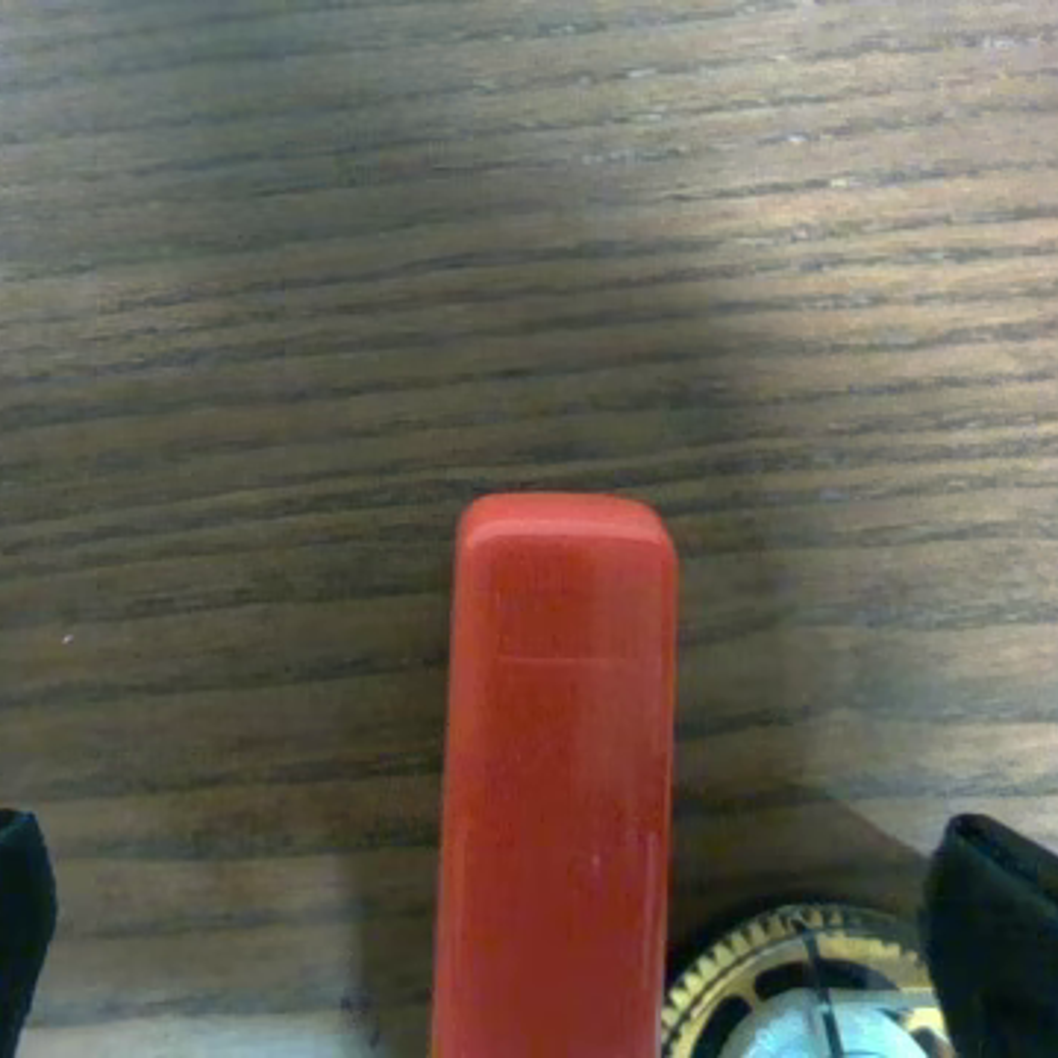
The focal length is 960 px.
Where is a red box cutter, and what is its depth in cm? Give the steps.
Position in the image: (562, 680)
Edge pixels: (447, 773), (667, 783)
Size in the image = √((667 − 447)² + (783 − 773)²) = 220 px
True size ≈ 1.9 cm
Depth = focal length × true size / size in the image = 960 × 1.9 / 220 = 8.3 cm
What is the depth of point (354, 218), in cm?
12.9
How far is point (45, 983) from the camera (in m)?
0.119
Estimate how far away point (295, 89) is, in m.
0.130
